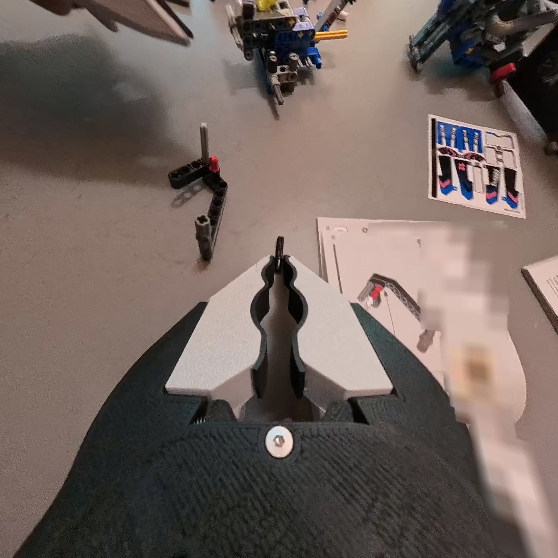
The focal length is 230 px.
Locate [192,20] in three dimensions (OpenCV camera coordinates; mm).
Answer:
(-77, -230, 208)

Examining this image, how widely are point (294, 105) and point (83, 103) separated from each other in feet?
0.527

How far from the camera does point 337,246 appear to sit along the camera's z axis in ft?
0.517

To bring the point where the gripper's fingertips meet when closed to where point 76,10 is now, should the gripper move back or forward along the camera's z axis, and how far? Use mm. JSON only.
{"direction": "forward", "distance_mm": 46}

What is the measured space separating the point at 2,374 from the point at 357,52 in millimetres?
352

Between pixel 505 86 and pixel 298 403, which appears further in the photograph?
pixel 505 86

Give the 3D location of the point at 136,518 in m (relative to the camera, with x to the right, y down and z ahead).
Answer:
(-0.024, 0.041, 0.040)

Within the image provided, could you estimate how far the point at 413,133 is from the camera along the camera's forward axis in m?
0.196

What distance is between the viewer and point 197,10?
0.694 ft

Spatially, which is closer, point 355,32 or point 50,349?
point 50,349

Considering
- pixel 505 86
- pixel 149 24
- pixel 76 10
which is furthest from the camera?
pixel 505 86

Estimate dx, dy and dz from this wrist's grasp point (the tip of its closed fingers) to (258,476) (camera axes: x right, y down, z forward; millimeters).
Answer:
(-4, 52, -108)

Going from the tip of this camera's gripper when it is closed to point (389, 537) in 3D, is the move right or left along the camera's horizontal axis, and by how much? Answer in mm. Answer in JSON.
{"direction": "right", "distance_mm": 18}

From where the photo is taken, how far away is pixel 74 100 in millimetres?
175

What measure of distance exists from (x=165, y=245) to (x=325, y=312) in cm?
11.7

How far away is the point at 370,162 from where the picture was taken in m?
0.184

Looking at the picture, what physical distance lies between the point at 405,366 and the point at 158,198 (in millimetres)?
172

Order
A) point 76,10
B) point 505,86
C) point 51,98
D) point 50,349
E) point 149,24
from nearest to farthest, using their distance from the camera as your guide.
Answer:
1. point 149,24
2. point 50,349
3. point 51,98
4. point 76,10
5. point 505,86

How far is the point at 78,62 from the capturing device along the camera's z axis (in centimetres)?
18.5

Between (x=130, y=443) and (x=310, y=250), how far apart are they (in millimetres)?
134

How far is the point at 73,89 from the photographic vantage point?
0.178 metres

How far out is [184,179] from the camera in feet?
0.479

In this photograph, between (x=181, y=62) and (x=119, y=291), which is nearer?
(x=119, y=291)

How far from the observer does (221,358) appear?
72 mm

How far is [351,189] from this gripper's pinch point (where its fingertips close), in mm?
80

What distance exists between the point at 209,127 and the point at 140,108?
0.178 feet

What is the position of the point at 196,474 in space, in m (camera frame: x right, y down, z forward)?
(-0.016, 0.038, 0.045)
